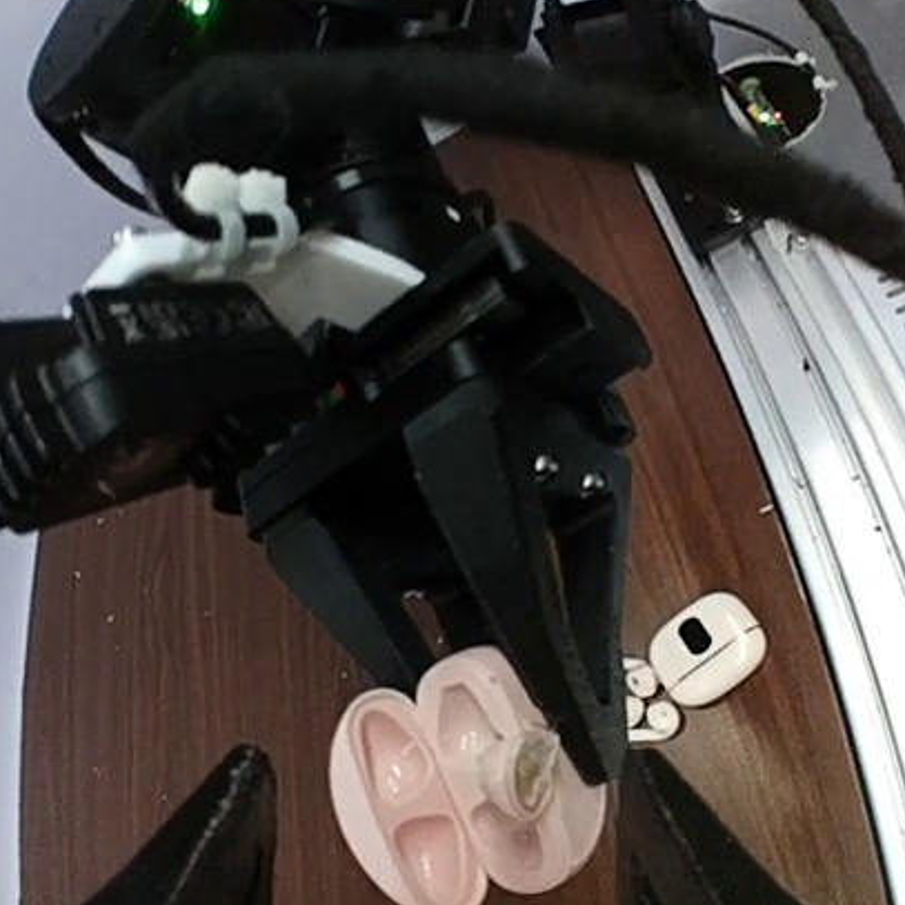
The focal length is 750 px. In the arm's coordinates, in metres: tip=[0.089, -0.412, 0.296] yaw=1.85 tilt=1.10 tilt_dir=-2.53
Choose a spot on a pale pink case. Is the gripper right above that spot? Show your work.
Pale pink case: pixel (430, 826)
Going straight down, the gripper lands at: (564, 793)
Error right in the image ≈ -0.024 m
Error up in the image ≈ -0.005 m
Image right, in the arm's axes = (cos(yaw), sin(yaw)) = (cos(1.85), sin(1.85)) = (-0.276, 0.961)
Image up, in the arm's axes = (-sin(yaw), cos(yaw)) = (-0.961, -0.276)
Move = error right * image right + error up * image up = -0.024 * (-0.276, 0.961) + (-0.005) * (-0.961, -0.276) = (0.011, -0.022) m
Goal = tip + move = (0.089, -0.412) + (0.011, -0.022) = (0.100, -0.434) m
Distance to move = sqrt(0.011^2 + (-0.022)^2) = 0.025 m
Lined up (within 0.02 m)? 0.025 >= 0.02, so no
